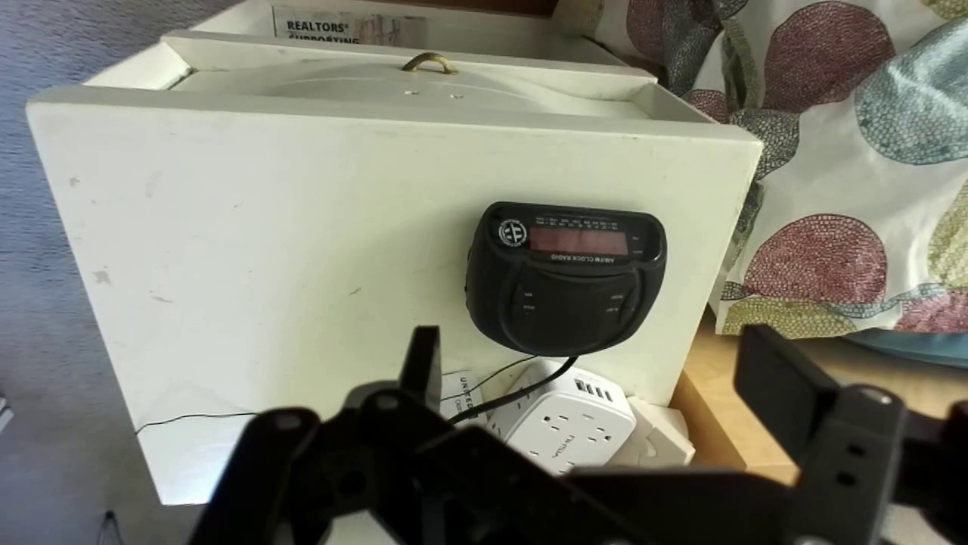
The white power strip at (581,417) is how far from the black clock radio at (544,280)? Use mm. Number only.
146
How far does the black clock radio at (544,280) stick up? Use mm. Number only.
50
